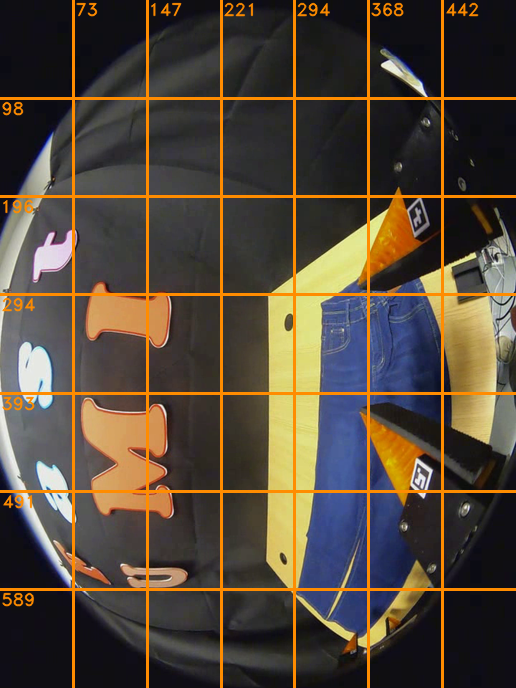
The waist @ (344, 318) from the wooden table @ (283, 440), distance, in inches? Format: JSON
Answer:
{"estimate_in": 16.1}
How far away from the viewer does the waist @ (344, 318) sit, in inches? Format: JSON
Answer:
{"estimate_in": 17.1}
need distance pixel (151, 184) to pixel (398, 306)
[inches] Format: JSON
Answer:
{"estimate_in": 33.3}
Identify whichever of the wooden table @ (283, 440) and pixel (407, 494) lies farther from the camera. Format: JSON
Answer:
{"estimate": "wooden table @ (283, 440)"}
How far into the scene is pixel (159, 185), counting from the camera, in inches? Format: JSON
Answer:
{"estimate_in": 21.9}
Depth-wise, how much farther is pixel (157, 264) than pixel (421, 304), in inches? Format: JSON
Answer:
{"estimate_in": 14.2}
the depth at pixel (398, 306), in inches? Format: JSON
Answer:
{"estimate_in": 11.6}
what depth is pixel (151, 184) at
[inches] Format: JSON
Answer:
{"estimate_in": 21.4}
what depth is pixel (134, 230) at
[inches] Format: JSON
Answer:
{"estimate_in": 22.7}
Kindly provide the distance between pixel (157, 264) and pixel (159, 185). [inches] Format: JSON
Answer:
{"estimate_in": 11.3}
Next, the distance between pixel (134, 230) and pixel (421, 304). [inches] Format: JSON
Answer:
{"estimate_in": 33.8}
